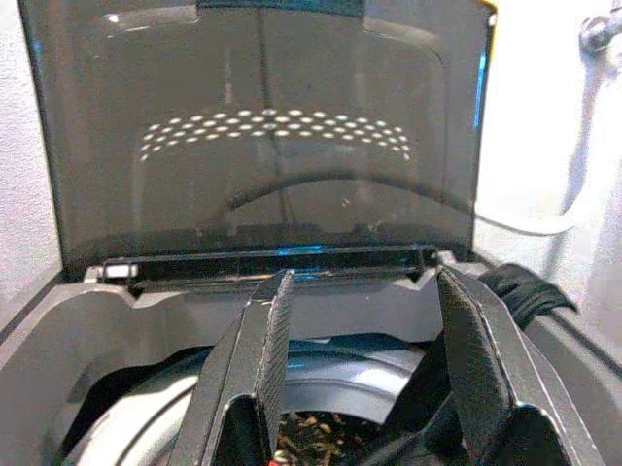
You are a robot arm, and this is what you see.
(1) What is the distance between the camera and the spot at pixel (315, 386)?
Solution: 0.506 m
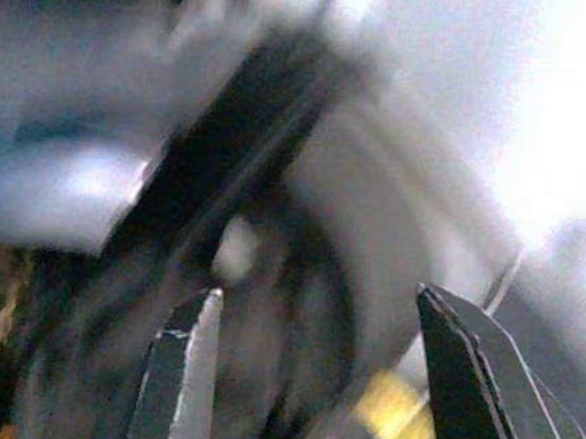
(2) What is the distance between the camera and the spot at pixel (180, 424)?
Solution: 0.072 m
